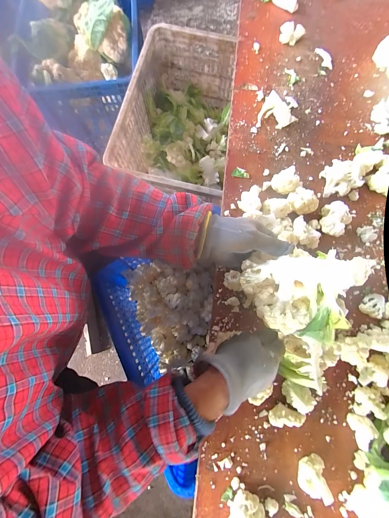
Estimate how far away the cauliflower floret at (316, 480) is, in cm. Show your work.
Endpoints: (312, 453), (327, 506)
Actual span ≈ 8.3 cm
Span in the image = sqrt((327 - 312)^2 + (506 - 453)^2) = 55 px
Focal length ≈ 220 px
Distance from the camera = focal length * actual span / span in the image = 220 * 8.3 / 55 = 33.2 cm
